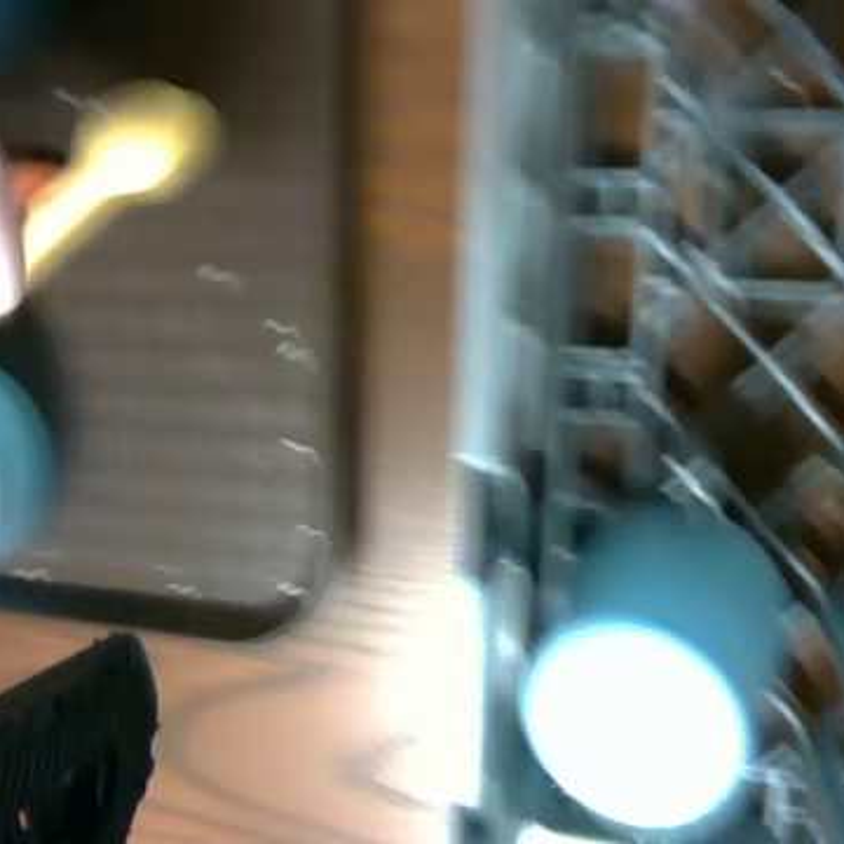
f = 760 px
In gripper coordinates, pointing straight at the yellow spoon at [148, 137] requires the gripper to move up.
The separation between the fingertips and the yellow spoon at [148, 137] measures 294 mm.
